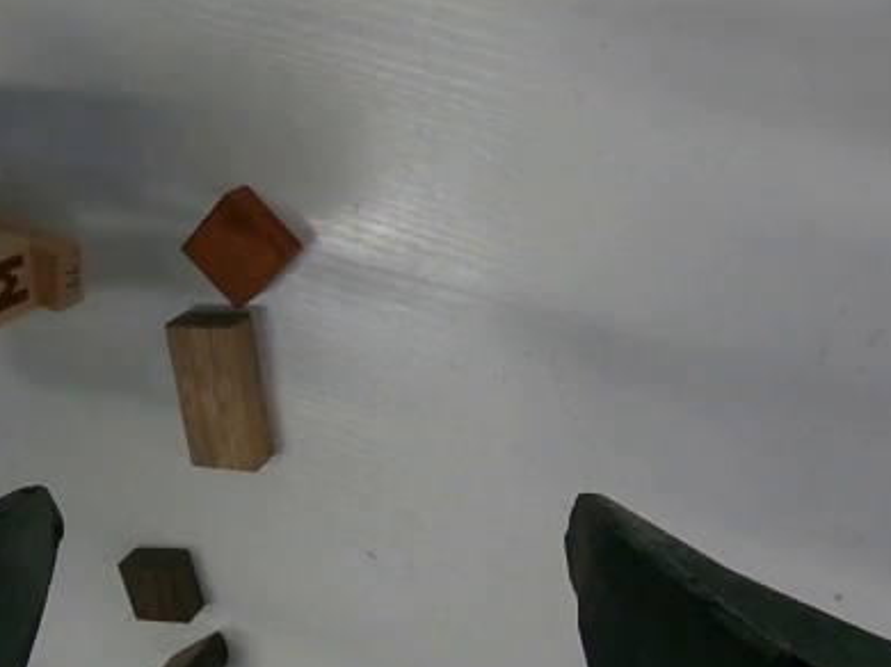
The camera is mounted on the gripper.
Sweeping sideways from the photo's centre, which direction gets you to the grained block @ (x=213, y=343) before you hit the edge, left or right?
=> Left.
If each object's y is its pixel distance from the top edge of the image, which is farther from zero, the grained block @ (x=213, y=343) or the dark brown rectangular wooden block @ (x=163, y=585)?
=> The dark brown rectangular wooden block.
